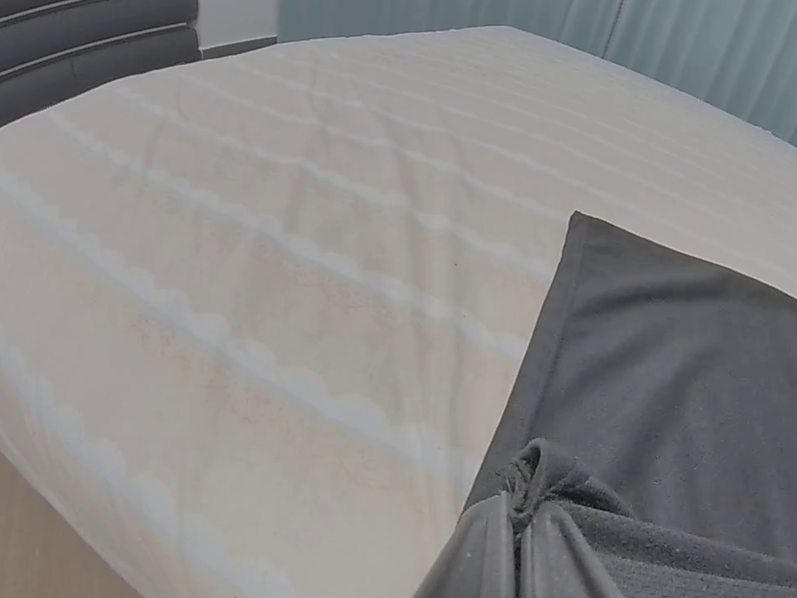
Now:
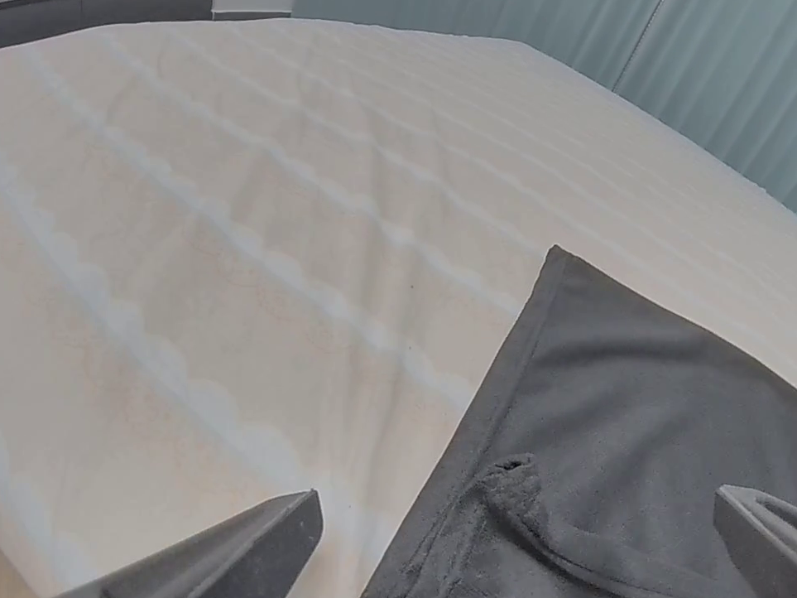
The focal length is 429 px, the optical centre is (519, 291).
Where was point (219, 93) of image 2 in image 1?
[242, 123]
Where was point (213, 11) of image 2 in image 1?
[202, 49]
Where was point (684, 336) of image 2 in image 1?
[707, 277]
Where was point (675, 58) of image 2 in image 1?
[661, 16]
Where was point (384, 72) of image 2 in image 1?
[386, 79]
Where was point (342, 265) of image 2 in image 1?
[391, 255]
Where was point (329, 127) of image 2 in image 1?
[350, 137]
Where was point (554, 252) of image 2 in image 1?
[575, 217]
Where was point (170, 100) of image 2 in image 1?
[198, 138]
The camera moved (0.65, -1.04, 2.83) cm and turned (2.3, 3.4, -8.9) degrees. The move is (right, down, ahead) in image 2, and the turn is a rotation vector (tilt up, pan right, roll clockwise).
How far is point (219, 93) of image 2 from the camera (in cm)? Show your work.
Same point in image 1: (242, 123)
Lens distortion: too large to triangulate
Depth ~ 29.4 cm
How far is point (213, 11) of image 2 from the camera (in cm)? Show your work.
Same point in image 1: (202, 49)
Lens distortion: too large to triangulate
Depth ~ 147.9 cm
